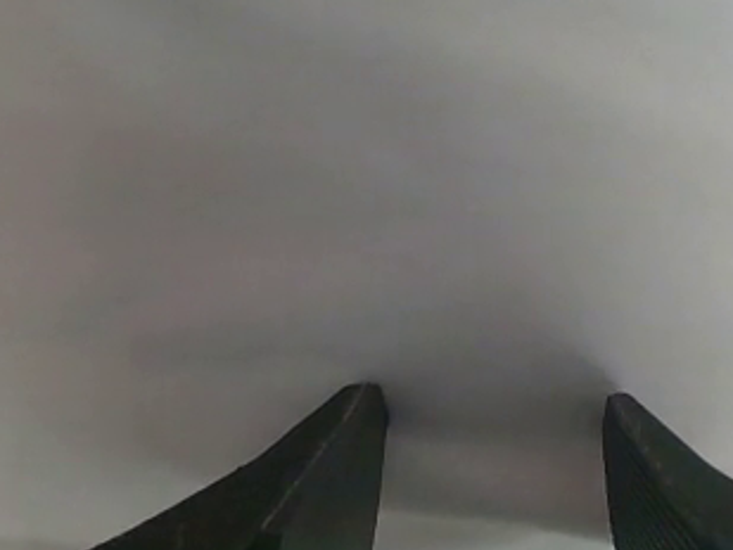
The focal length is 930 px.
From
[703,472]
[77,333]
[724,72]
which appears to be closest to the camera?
[703,472]

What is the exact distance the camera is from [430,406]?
0.150 m

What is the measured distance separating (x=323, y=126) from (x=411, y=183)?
0.015m

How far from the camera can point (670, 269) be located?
5.45 inches

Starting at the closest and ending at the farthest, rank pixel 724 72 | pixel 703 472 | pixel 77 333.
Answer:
pixel 703 472, pixel 724 72, pixel 77 333

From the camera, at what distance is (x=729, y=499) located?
0.093 m

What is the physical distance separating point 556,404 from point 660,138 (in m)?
0.045

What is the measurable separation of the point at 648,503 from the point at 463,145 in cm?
6.0

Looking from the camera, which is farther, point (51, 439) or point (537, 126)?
point (51, 439)

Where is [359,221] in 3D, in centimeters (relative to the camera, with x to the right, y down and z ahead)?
(-0.1, -0.8, 14.0)

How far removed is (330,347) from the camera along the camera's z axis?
0.485 feet

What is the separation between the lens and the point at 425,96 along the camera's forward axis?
0.133m

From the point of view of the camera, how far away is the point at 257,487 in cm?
10.2

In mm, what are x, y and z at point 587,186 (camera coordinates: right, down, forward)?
(33, -13, 135)

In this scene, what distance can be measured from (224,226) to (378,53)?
3.5 centimetres

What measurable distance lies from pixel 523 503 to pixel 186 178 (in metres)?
0.076

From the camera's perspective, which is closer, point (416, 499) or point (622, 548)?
point (622, 548)

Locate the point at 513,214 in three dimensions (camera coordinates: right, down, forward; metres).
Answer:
(0.022, -0.009, 0.138)

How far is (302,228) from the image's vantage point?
5.58 inches

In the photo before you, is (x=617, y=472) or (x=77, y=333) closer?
(x=617, y=472)

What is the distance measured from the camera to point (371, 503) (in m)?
0.138

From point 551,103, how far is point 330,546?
0.223 feet

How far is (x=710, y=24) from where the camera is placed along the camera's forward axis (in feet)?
0.412
